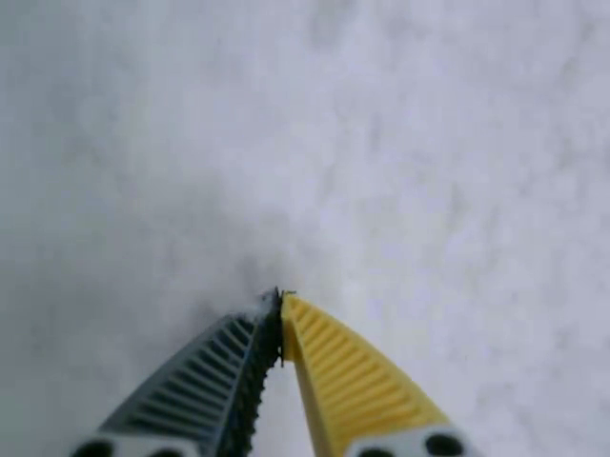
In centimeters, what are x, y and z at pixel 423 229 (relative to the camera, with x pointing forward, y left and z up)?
(12.1, -3.3, 0.0)

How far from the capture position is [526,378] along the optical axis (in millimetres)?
128

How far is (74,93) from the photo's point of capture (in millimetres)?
119

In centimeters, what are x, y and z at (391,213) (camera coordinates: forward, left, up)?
(12.1, -2.4, 0.4)

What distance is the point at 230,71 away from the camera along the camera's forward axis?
0.377ft

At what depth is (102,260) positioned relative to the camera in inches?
5.10

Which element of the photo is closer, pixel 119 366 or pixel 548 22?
pixel 548 22

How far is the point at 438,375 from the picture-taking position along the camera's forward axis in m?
0.130

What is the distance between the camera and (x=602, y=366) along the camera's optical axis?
4.95 inches

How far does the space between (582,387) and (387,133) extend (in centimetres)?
9.5

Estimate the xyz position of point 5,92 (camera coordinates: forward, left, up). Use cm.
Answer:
(12.0, 8.4, 3.8)

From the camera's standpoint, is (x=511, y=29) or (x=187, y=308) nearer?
(x=511, y=29)

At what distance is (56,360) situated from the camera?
0.455 ft

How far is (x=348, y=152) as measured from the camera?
0.118m

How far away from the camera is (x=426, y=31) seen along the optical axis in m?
0.109

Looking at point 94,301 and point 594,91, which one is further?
point 94,301

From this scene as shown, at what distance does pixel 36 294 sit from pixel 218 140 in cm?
7.6

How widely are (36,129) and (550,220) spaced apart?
145 mm

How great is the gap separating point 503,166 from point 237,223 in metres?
0.075

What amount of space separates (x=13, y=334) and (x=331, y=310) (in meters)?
0.102
